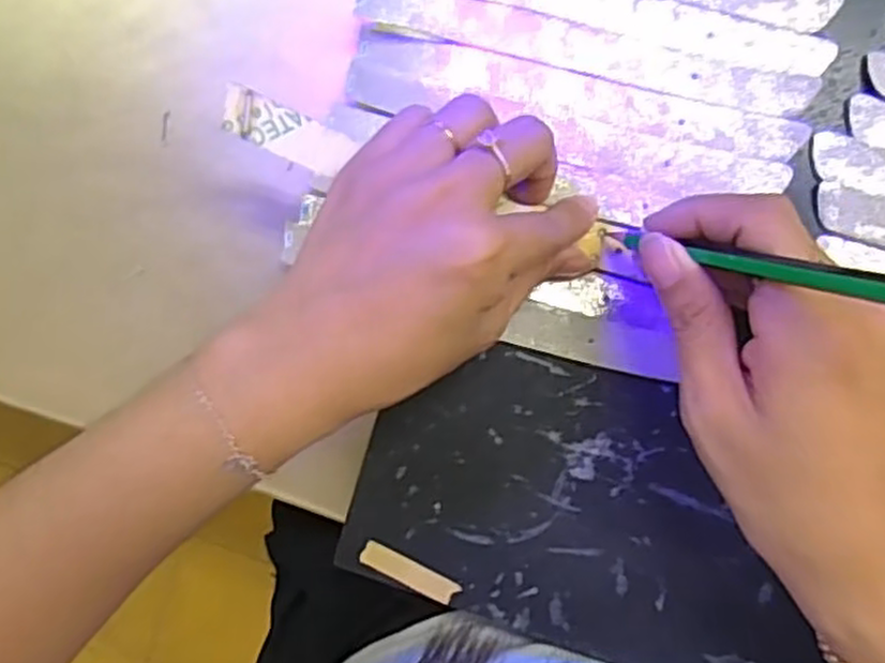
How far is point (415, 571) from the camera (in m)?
0.320
